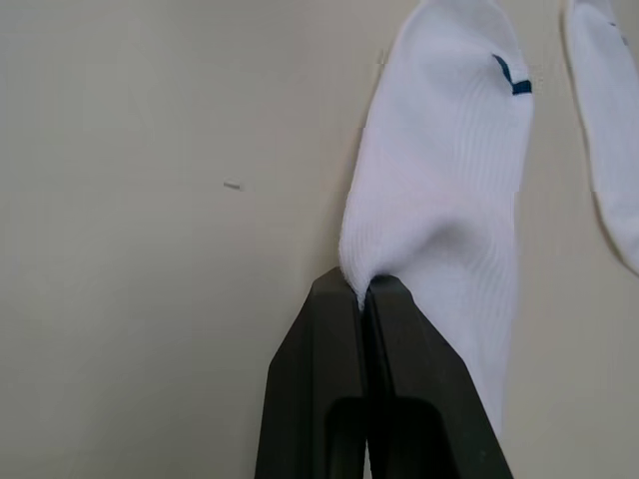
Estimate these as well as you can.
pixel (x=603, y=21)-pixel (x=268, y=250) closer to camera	pixel (x=268, y=250)
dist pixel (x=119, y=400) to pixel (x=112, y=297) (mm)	23
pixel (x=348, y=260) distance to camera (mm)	92
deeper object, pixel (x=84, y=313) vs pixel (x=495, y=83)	pixel (x=495, y=83)
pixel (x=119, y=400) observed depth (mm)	86
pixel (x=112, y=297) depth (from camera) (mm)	91
